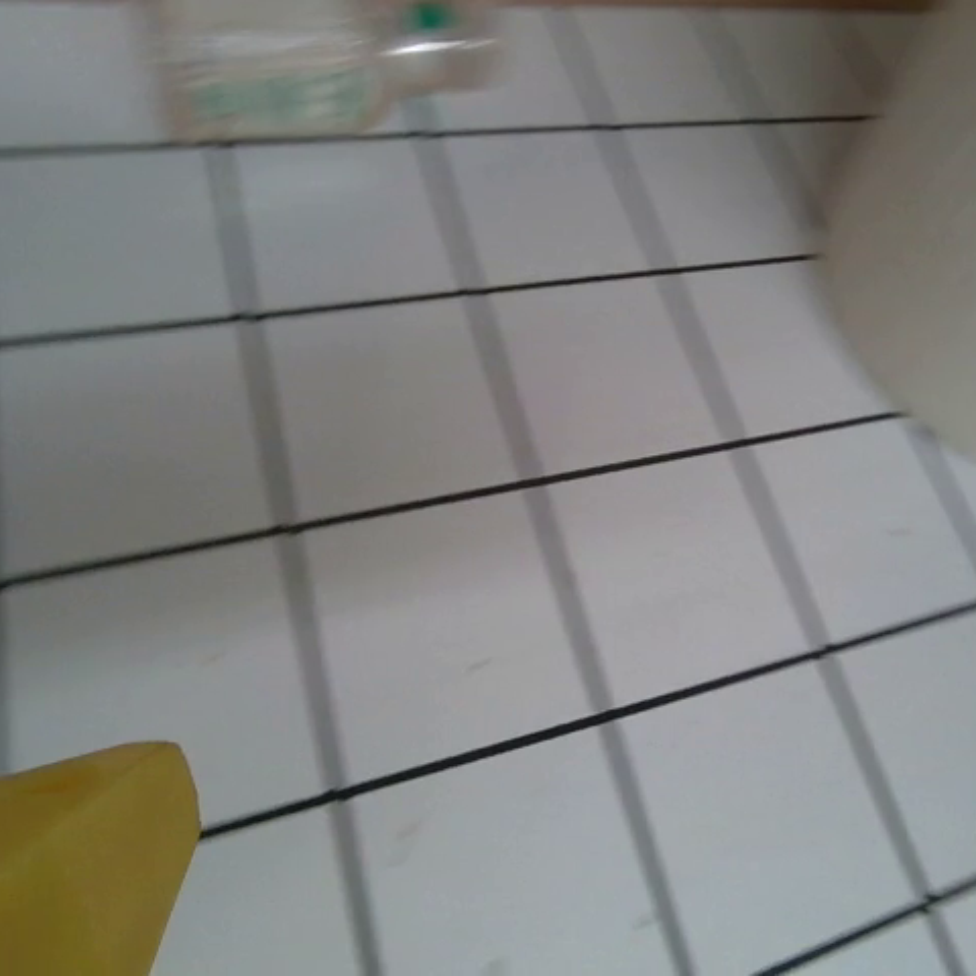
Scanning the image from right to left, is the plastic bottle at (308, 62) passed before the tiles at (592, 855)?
No
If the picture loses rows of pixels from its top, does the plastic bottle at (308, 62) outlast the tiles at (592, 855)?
No
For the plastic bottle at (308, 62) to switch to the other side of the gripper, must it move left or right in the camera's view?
Right
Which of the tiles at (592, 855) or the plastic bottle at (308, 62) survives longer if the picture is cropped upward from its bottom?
The plastic bottle
